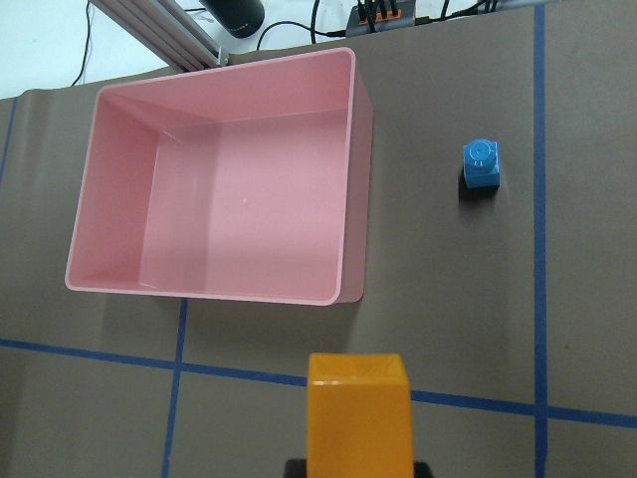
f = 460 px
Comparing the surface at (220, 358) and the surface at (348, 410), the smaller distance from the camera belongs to the surface at (348, 410).
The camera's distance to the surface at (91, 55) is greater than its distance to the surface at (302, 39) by 179 mm.
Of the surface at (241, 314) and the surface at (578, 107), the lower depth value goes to the surface at (578, 107).
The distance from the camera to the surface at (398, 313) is 465 mm.
